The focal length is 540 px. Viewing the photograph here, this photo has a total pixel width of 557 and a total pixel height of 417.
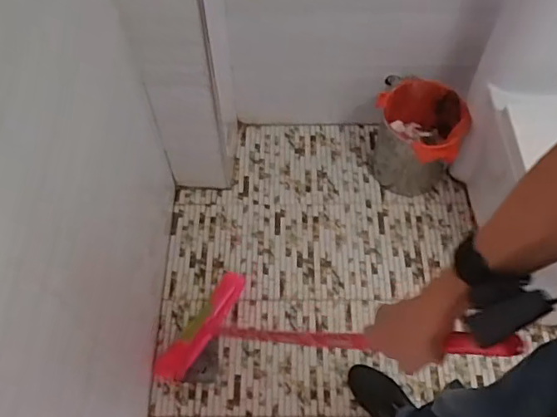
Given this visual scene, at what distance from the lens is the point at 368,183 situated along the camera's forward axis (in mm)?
1653

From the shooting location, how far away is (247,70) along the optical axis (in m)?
1.590

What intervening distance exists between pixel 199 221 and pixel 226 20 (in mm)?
570

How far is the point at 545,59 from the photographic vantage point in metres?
1.248

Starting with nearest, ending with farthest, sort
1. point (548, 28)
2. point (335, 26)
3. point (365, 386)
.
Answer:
point (548, 28) → point (365, 386) → point (335, 26)

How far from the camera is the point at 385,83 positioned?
1653mm

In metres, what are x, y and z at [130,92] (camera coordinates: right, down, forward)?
(-0.357, -0.281, 1.317)

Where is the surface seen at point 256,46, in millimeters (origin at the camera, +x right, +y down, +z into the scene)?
(-62, -454, 1520)

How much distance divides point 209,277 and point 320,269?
309 mm

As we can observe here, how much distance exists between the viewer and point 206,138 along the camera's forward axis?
1502 mm

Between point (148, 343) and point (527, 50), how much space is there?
1152 millimetres

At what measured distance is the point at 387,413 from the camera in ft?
4.018

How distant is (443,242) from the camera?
1557 mm

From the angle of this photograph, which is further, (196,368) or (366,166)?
(366,166)

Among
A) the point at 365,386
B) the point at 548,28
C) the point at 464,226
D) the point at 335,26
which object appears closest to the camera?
the point at 548,28

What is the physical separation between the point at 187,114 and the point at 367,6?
538mm

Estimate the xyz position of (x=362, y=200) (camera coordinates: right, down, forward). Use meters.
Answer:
(0.252, -0.024, 1.624)

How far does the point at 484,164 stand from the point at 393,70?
0.383m

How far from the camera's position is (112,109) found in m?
1.365

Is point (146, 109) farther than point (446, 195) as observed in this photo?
No

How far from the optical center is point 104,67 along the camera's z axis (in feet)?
4.120

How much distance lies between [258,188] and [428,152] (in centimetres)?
52.0
